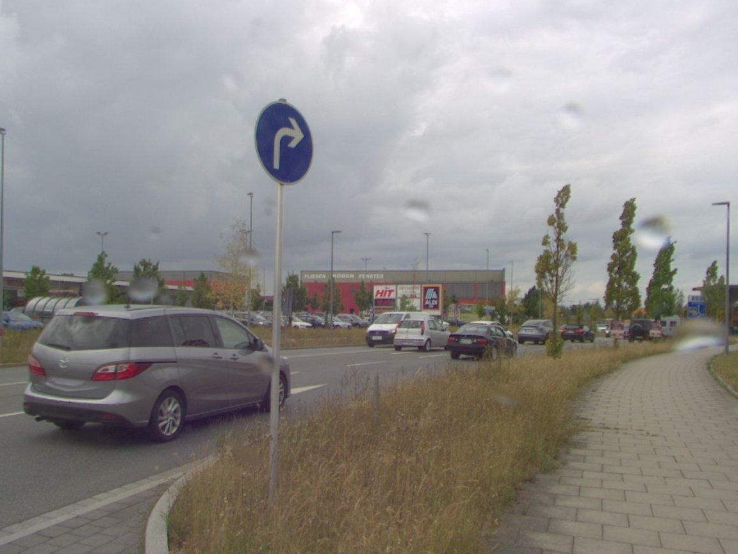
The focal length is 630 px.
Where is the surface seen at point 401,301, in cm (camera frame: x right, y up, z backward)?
(265, -202, -5307)

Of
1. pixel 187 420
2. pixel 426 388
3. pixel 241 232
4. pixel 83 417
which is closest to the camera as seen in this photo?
pixel 83 417

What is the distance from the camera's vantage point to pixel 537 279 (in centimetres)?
2113

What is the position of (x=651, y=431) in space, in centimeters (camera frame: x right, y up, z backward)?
(368, -197, -854)

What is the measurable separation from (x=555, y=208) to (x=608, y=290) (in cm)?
1263

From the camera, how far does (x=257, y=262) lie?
1494 inches

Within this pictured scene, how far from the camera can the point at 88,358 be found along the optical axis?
6.56 metres

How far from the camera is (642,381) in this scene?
54.1 feet

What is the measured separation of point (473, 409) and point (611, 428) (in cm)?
181

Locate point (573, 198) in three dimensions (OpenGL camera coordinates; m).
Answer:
(6.28, 2.32, -20.38)

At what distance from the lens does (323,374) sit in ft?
52.6

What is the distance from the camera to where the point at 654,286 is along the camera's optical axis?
4093 centimetres

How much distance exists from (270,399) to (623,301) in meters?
25.4

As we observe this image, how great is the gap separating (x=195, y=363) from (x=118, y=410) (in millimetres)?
1367

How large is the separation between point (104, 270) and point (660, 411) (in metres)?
51.5

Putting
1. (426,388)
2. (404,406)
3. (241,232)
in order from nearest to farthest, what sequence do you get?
(404,406), (426,388), (241,232)

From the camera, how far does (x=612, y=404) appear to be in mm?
11437

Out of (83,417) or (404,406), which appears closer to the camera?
(83,417)

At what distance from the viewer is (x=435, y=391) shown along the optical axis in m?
10.2

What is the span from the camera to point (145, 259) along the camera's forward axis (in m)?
39.2

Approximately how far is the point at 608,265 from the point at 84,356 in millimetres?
29131

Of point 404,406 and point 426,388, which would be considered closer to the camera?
point 404,406
